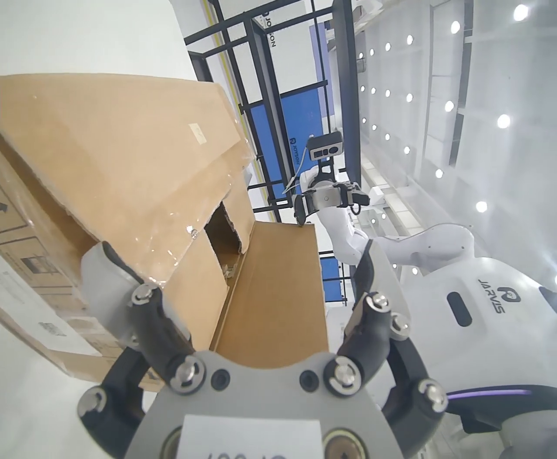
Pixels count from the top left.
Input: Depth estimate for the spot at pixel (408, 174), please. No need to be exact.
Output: 5.1 meters
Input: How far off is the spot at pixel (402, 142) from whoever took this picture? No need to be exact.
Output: 5.0 meters
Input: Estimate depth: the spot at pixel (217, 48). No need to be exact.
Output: 1.0 meters
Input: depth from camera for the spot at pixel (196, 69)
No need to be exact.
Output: 1.0 meters
